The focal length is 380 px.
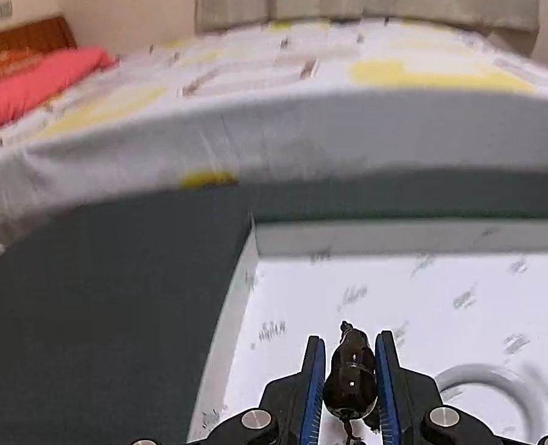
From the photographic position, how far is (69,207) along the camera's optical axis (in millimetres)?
499

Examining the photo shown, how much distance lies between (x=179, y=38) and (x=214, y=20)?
0.234 meters

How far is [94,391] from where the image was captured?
20.7 cm

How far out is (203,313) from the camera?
0.256m

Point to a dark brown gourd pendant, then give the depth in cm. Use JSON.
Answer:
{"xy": [351, 383], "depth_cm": 9.9}

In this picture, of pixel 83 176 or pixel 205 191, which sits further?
pixel 83 176

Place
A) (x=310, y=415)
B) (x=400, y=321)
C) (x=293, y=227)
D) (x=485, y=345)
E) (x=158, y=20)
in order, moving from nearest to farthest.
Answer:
(x=310, y=415), (x=485, y=345), (x=400, y=321), (x=293, y=227), (x=158, y=20)

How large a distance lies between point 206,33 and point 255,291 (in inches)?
68.53

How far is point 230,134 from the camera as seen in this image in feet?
1.495

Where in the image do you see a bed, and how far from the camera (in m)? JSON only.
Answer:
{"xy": [316, 103], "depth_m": 0.429}

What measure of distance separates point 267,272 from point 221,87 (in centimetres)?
37.6

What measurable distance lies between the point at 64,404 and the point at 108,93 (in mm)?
751

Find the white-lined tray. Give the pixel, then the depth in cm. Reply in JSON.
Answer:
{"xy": [279, 273], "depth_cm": 26.6}

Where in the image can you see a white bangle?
[526, 392]

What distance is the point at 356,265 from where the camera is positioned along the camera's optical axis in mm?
261

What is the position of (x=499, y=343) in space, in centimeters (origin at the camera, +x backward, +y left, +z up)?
(-18.1, -13.0, -7.0)

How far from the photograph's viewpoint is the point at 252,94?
46.3 cm

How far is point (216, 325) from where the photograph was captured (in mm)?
198

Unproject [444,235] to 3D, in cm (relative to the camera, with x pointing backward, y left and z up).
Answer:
(-24.7, -12.1, -0.8)

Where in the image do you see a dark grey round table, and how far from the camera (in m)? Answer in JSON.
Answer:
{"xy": [72, 334], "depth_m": 0.255}

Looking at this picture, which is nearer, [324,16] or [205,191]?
[205,191]

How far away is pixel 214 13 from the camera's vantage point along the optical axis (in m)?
1.591
